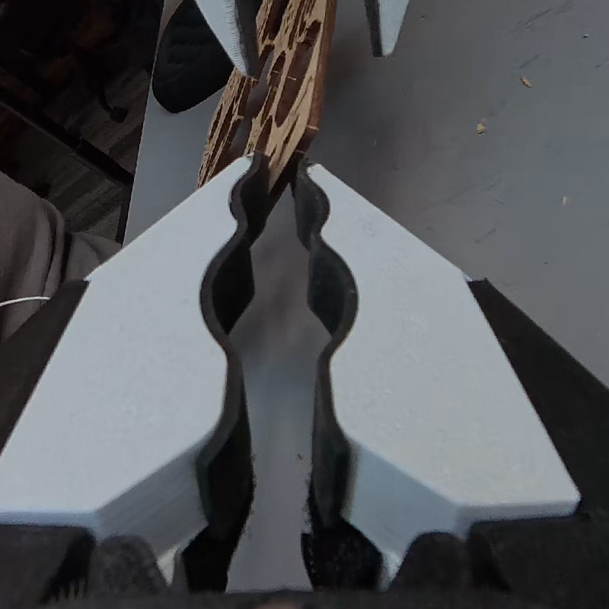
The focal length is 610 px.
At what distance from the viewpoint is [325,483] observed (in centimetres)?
8.0

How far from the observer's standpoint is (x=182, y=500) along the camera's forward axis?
0.239ft

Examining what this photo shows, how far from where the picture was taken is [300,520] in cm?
19.8

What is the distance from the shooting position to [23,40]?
7.124 feet

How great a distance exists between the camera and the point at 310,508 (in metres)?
0.195

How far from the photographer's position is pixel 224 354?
0.084 m

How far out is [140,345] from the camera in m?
0.085

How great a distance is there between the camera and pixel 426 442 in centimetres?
7.4

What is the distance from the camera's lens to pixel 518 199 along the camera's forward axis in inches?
7.53
